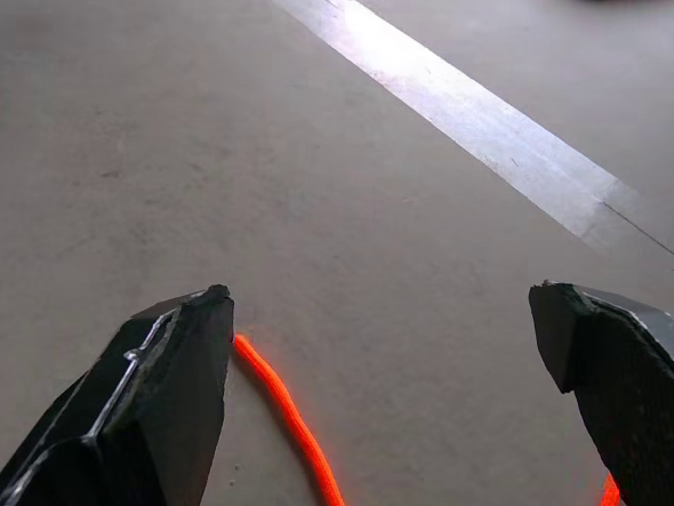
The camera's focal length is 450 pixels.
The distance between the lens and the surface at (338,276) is 199 mm.
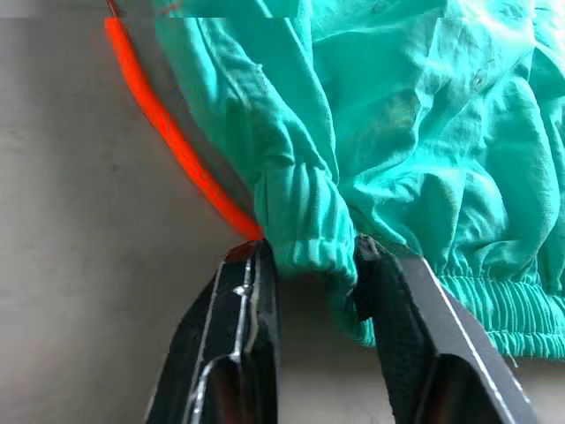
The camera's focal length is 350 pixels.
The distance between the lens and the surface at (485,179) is 127 mm.
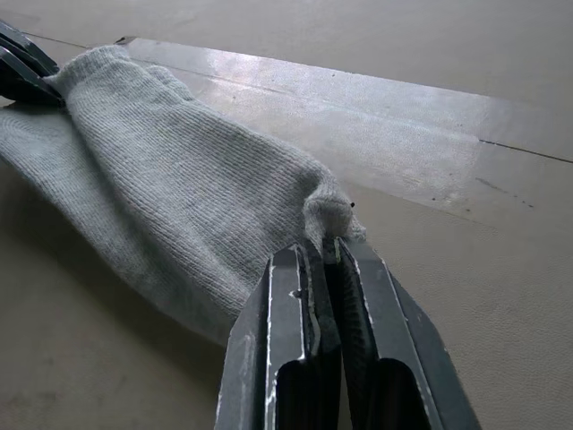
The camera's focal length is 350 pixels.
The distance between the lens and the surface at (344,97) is 149 mm.
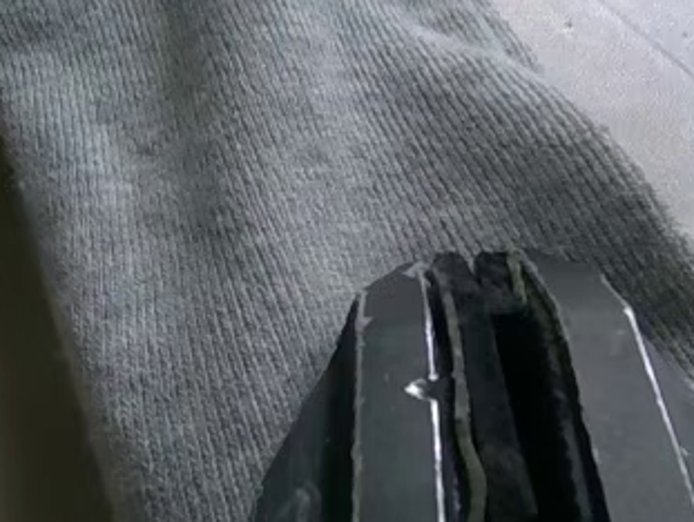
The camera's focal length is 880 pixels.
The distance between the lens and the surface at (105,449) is 94 mm.
